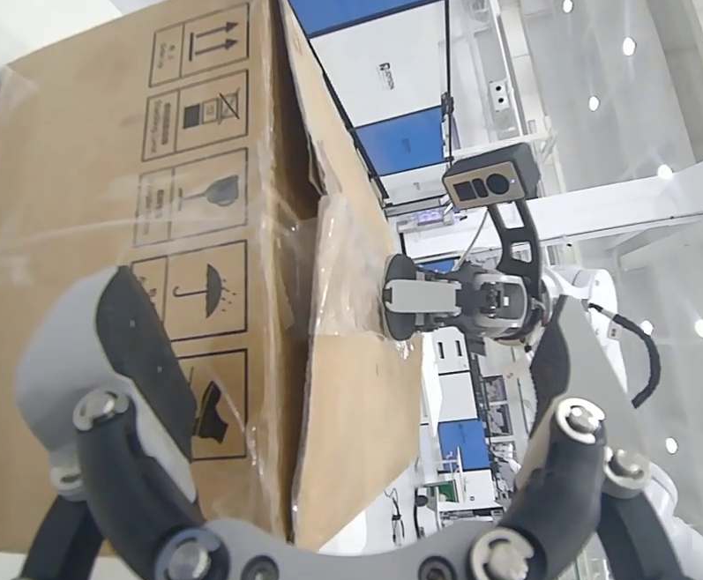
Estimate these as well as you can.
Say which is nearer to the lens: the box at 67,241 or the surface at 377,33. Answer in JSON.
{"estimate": "box at 67,241"}
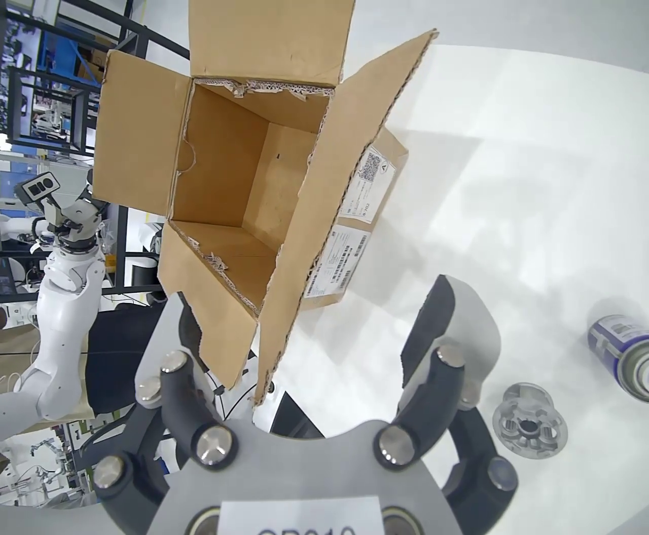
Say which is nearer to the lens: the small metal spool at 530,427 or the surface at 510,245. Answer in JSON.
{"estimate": "small metal spool at 530,427"}
